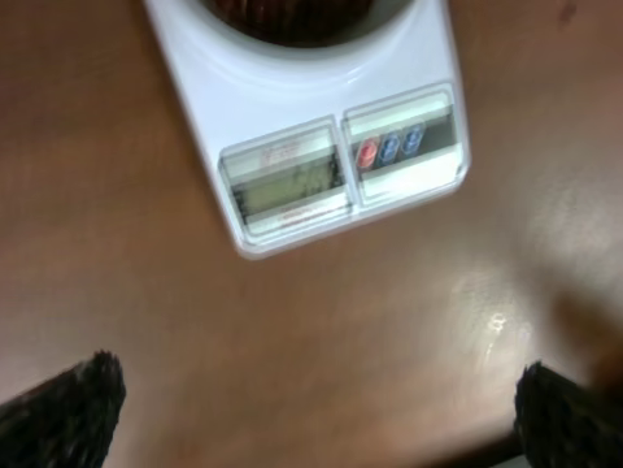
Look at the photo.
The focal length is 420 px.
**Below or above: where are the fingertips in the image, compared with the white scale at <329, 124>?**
below

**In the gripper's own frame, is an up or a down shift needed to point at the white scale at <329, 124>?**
up

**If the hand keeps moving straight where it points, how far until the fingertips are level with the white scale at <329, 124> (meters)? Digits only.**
0.174

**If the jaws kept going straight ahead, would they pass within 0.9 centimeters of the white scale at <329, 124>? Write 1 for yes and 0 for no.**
0

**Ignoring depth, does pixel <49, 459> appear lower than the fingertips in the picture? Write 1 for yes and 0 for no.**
1

